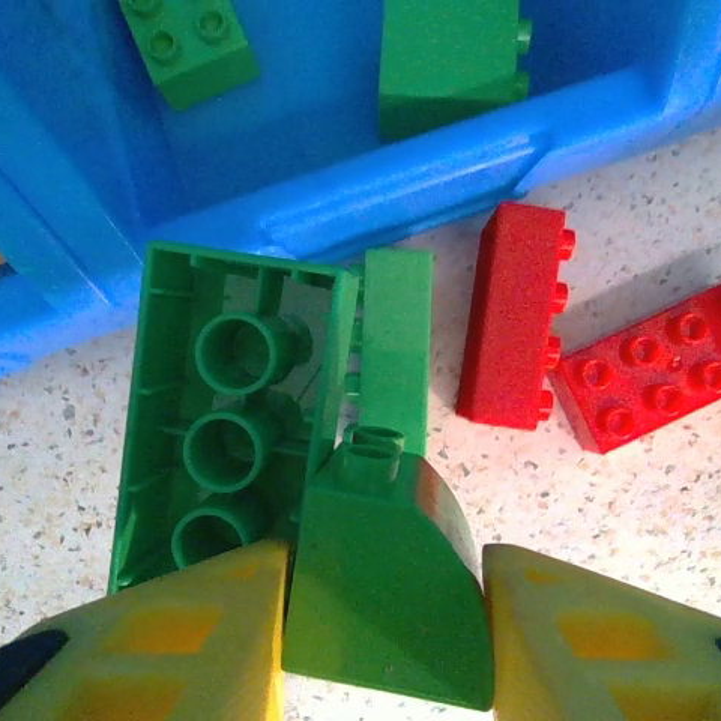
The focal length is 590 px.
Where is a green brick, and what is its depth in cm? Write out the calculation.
Pixel: (448, 60)
Endpoints: (380, 69), (515, 69)
Apparent span = 515 - 380 = 135 px
Actual span ≈ 3.8 cm
Depth = focal length · actual span / apparent span = 590 · 3.8 / 135 = 16.6 cm
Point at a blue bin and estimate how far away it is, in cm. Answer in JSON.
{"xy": [35, 119], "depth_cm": 10.4}
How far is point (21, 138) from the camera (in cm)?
10.5
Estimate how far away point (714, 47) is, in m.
0.128
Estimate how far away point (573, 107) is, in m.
0.141
